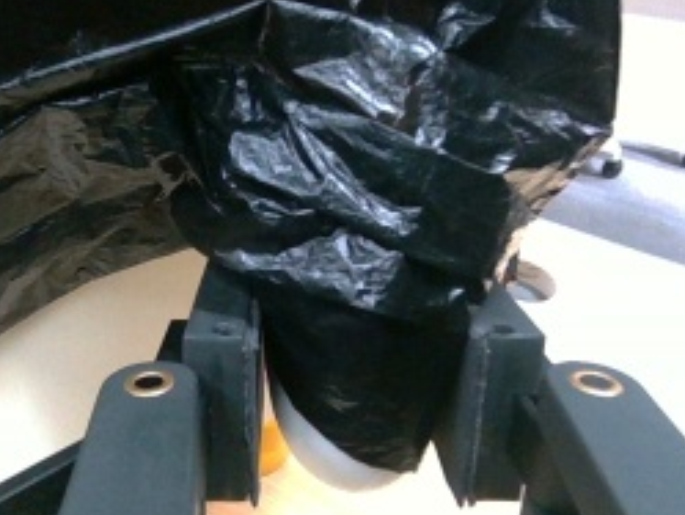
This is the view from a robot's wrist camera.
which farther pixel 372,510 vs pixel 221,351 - Pixel 372,510
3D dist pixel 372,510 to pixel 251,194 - 215mm
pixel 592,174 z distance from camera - 1921mm
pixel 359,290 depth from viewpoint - 75mm
